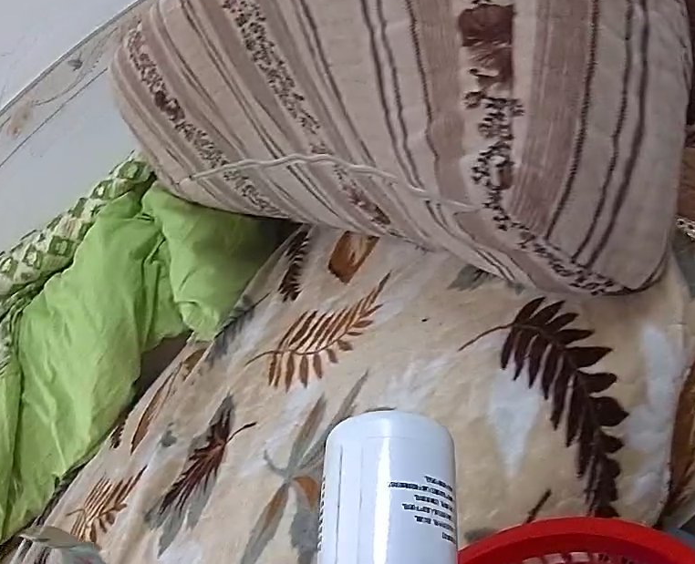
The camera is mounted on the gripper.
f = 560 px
How far off is point [61, 295] from point [6, 477]? Report lengths in metres. Digits only.
Answer: 0.310
Is a striped pillow visible? Reply YES or NO.
Answer: YES.
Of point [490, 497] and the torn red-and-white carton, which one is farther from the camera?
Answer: Not in the image.
How far back from the lens is point [356, 60]? Report lengths in metres. Digits only.
Answer: 0.344
Along the viewing direction, how far away is the green quilt at pixel [26, 379]? Report lengths in metres. Digits only.
Answer: 0.803
Find the white plastic bottle. Give the pixel, then the depth in metres.
Answer: [387, 552], 0.096 meters
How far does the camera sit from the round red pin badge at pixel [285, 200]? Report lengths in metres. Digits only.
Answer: No round red pin badge visible.
Any leaf-print blanket in view? Reply YES or NO.
Answer: YES.
